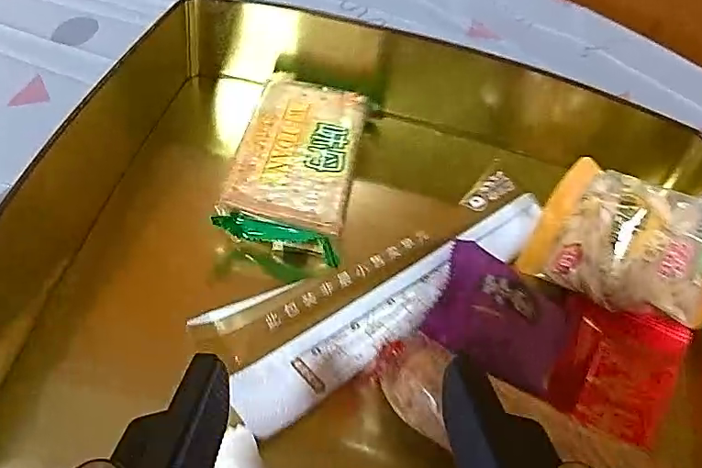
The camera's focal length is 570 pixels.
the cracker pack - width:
1.9 inches
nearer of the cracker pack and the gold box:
the gold box
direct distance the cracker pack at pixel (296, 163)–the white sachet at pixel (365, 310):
2.7 inches
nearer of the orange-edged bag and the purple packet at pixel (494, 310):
the purple packet
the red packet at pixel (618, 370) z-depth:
7.6 inches
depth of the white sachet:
7.6 inches
